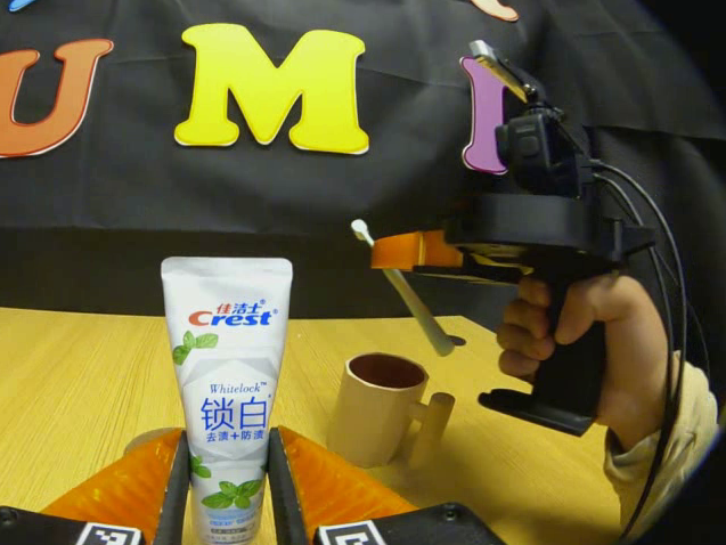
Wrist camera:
- Which would the camera see as farther away: the white toothpaste tube located at (225, 404) or the beige cup located at (378, 405)?
= beige cup
- Measure the spot at (203, 128) to the beige cup located at (378, 405), straight line. Measure in m. Roughly is fine.
= 0.53
- Looking at this photo, what's the depth of the spot at (203, 128) (m)? Roughly is fine.
= 0.52
- Which lies at the greater depth: the spot at (45, 66) or the spot at (513, 311)?
= spot at (45, 66)
- Who is nearer to the camera, the spot at (72, 298) or the spot at (250, 82)?
= spot at (72, 298)
- Can you tell me whether the spot at (283, 366) or the spot at (266, 237) is closer to the camera?
= spot at (283, 366)
